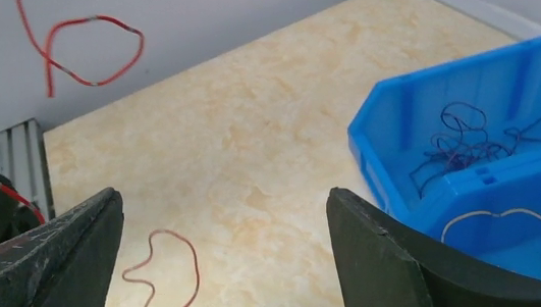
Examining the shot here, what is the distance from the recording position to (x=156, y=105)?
2.309 feet

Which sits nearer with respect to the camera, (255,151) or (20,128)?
(255,151)

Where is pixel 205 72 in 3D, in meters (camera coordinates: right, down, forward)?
(-0.112, -0.138, 0.745)

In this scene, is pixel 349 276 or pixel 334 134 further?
pixel 334 134

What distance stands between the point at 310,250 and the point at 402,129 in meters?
0.178

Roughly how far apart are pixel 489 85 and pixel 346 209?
452 mm

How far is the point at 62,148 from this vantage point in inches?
26.38

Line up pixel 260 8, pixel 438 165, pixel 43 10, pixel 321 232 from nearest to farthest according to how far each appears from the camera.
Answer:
pixel 321 232, pixel 438 165, pixel 43 10, pixel 260 8

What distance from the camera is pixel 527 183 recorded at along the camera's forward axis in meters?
0.381

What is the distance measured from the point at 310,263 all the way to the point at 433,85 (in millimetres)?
234

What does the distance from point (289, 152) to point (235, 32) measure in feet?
1.100

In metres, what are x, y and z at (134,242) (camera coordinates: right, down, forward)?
(-0.164, 0.107, 0.526)

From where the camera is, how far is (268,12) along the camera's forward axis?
2.711 ft

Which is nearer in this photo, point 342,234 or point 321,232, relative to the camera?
point 342,234

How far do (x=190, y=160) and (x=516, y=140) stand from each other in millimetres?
407

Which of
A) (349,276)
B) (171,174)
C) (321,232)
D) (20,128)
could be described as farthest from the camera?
(20,128)

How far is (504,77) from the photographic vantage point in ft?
1.659

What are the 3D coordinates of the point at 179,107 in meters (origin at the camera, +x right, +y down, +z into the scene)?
(-0.145, -0.073, 0.691)

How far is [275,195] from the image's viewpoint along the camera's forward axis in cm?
54.2

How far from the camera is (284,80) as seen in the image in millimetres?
694

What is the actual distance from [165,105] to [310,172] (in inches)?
11.02

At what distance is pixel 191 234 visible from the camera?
20.51 inches

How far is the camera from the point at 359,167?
1.688 feet
